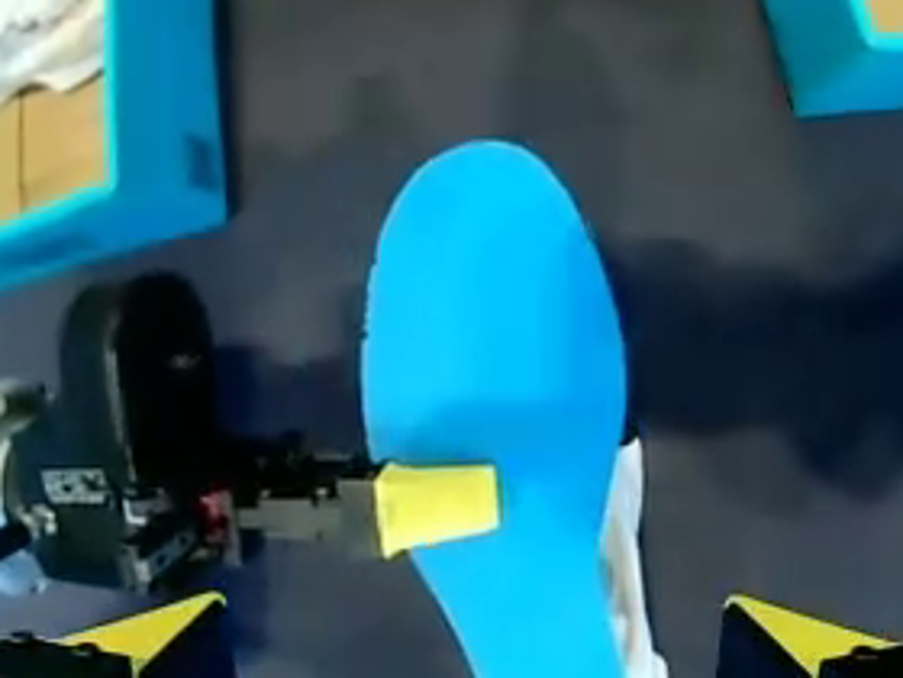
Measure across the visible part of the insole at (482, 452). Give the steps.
Physical span ≈ 8.1 cm
Endpoints: (372, 452), (614, 452)
Span in pixels = 614 - 372 = 242 px
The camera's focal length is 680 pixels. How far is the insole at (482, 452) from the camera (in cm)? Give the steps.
Depth = focal length * physical span / span in pixels = 680 * 8.1 / 242 = 22.8 cm
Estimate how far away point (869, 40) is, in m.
0.270
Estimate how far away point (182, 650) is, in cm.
8.4
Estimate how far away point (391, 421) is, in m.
0.225
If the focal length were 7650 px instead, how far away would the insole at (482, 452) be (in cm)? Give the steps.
Depth = focal length * physical span / span in pixels = 7650 * 8.1 / 242 = 256.1 cm
